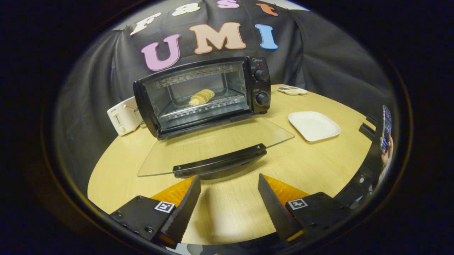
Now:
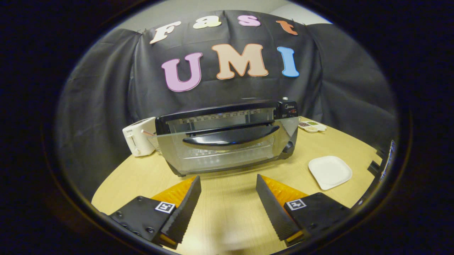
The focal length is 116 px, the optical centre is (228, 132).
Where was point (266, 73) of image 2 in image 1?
[243, 45]
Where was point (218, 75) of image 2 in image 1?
[196, 50]
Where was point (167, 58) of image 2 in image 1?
[147, 43]
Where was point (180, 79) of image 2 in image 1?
[159, 59]
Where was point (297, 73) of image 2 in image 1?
[276, 46]
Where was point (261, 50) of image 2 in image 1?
[238, 27]
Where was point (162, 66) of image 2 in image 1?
[142, 50]
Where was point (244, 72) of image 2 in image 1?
[222, 45]
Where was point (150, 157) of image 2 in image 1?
[135, 132]
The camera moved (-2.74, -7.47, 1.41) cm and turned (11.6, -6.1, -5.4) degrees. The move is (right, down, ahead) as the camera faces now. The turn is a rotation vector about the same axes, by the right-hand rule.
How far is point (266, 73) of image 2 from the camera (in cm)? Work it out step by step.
Same point in image 1: (243, 45)
Lens distortion: too large to triangulate
Depth by eye ≈ 66.8 cm
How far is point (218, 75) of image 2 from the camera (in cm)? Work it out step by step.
Same point in image 1: (196, 50)
Lens distortion: too large to triangulate
Depth by eye ≈ 65.5 cm
